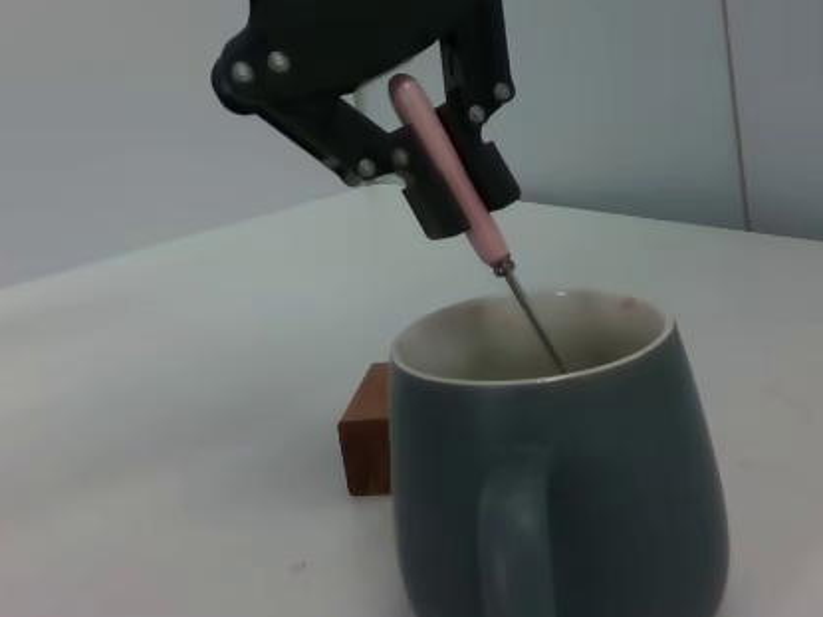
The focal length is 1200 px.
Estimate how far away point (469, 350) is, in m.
0.364
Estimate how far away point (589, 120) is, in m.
0.856
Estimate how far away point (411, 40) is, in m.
0.334
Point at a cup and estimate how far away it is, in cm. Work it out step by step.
Position in the image: (562, 506)
Edges: (393, 460), (714, 460)
Span in pixels = 714 - 393 = 321 px
Actual span: about 8.6 cm
Distance = focal length * actual span / span in pixels = 1200 * 8.6 / 321 = 32.1 cm
